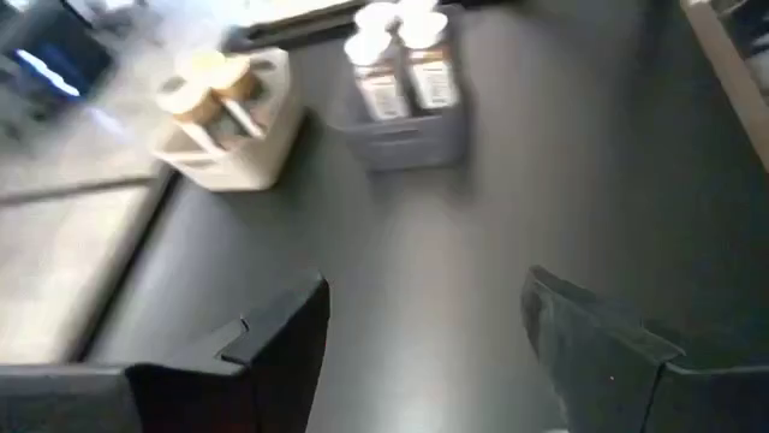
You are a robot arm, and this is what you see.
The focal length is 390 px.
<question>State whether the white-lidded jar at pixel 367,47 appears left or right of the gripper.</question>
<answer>The white-lidded jar at pixel 367,47? left.</answer>
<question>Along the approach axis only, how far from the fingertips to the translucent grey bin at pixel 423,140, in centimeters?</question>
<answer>31.3 centimeters more.</answer>
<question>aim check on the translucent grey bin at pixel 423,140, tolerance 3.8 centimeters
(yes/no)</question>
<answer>Yes.</answer>
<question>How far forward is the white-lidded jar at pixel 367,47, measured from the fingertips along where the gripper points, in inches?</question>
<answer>Approximately 15.0 inches.</answer>
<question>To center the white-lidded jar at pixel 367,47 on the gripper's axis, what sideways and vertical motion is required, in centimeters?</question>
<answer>Move the gripper 3.5 centimeters left and 8.9 centimeters up.</answer>
